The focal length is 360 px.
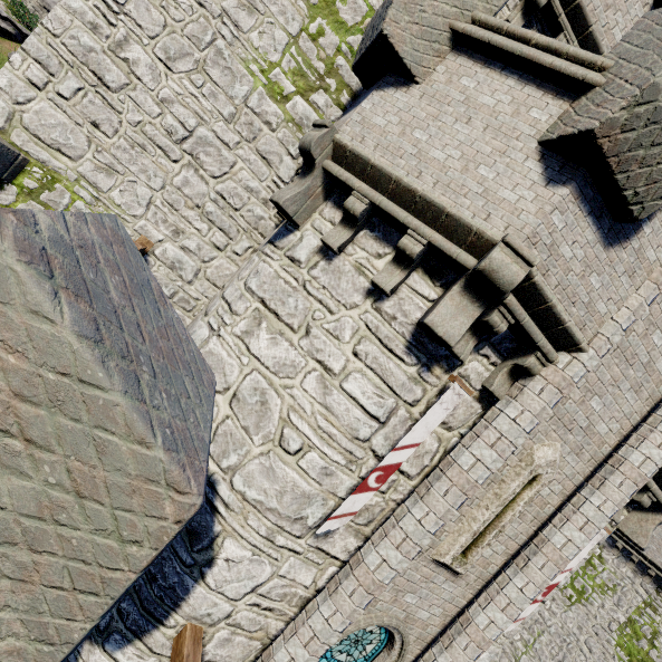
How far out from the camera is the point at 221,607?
5.20m

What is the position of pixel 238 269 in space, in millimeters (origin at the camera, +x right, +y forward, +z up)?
(-1818, 7084, 1212)

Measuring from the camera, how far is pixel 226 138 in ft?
21.3

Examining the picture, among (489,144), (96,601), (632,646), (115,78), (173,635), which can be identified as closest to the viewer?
(96,601)

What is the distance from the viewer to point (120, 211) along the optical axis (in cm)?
641

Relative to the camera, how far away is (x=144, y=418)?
55.0 inches

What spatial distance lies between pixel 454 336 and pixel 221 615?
519 centimetres

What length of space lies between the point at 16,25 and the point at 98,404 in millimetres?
34418

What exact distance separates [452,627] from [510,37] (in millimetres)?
9507

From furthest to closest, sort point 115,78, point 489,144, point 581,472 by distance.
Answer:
point 581,472 → point 115,78 → point 489,144

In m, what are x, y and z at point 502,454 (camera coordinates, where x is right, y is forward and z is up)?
(2.42, 4.96, -1.74)

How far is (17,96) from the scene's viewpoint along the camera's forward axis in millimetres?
5637

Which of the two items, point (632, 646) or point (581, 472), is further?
point (632, 646)

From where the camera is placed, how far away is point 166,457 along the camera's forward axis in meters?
1.45

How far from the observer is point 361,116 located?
529 cm

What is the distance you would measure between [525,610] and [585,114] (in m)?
8.30

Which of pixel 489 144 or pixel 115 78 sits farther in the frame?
pixel 115 78

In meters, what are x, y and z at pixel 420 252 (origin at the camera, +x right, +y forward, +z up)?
(1.19, 4.70, 1.04)

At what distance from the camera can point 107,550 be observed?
4.82 feet

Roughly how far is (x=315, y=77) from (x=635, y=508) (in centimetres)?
1061

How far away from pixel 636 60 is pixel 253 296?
553cm

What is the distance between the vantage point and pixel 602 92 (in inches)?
156

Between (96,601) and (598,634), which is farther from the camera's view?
(598,634)
